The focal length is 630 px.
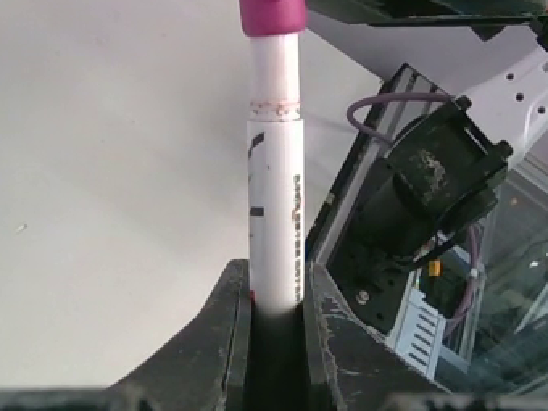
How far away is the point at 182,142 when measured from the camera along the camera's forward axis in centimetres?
54.2

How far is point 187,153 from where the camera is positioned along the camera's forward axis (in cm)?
53.7

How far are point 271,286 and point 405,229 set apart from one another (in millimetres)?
421

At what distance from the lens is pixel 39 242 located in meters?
0.423

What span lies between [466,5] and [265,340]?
82mm

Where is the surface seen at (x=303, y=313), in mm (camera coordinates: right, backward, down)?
(5, -111, 19)

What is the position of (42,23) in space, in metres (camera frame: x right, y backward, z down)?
(-0.203, -0.551, -0.160)

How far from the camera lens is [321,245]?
1.760 feet

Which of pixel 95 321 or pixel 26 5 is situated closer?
pixel 95 321

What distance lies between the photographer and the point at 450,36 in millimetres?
765

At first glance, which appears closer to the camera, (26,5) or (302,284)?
(302,284)

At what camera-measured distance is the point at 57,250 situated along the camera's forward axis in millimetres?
425

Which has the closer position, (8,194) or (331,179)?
(8,194)

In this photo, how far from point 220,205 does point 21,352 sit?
7.82 inches

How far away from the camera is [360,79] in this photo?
2.420 ft

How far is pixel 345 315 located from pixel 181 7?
23.97 inches

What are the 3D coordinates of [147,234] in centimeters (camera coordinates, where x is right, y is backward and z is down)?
(-9.4, -46.7, 2.1)

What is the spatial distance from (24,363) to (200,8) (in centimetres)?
43.6

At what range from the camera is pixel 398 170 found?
482 millimetres

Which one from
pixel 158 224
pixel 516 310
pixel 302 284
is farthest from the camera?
pixel 516 310

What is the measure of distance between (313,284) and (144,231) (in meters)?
0.360

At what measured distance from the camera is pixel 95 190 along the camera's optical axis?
0.469m

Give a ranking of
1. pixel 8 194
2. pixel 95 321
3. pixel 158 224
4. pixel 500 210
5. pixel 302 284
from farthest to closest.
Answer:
pixel 500 210 → pixel 158 224 → pixel 8 194 → pixel 95 321 → pixel 302 284
